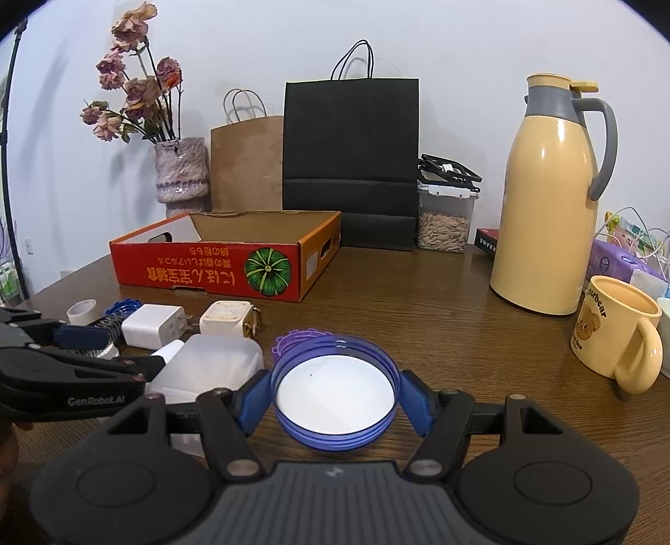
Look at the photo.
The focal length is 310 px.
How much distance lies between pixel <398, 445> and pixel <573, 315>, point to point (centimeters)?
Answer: They're about 32.6 cm apart.
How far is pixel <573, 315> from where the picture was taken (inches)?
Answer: Its depth is about 13.0 in.
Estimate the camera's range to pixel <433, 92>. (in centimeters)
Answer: Approximately 51.5 cm.
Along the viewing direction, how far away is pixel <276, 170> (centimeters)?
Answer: 58.8 cm.
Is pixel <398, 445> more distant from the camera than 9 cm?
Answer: yes
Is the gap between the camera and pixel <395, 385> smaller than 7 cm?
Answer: no
